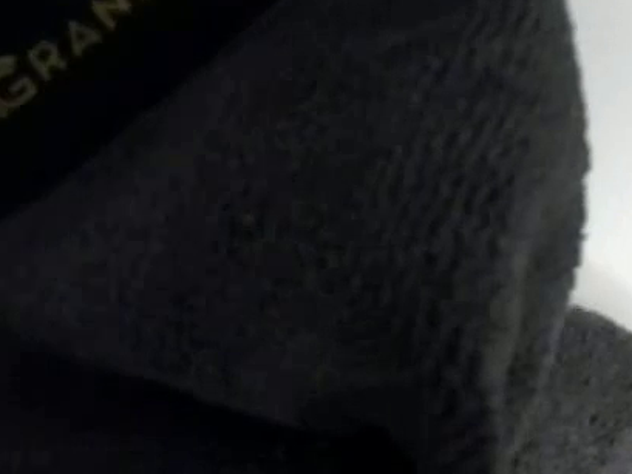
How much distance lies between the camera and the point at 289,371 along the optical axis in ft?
0.464

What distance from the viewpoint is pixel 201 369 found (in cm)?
14.8

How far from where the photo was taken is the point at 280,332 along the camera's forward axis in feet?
0.466

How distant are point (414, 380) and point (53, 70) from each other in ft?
0.313

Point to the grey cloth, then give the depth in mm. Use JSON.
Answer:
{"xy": [257, 193], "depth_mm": 147}

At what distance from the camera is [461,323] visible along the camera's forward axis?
0.133 meters

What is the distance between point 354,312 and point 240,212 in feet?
0.070

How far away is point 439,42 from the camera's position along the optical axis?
14.5 centimetres

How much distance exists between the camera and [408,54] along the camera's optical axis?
0.478 feet

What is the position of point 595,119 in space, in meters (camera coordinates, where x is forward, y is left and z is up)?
(0.233, -0.054, 0.022)

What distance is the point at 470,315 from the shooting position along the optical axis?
13.3 centimetres

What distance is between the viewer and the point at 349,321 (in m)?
0.137

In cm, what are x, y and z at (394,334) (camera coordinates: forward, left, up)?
(13.5, -0.9, -1.2)

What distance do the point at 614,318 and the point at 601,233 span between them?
17 mm
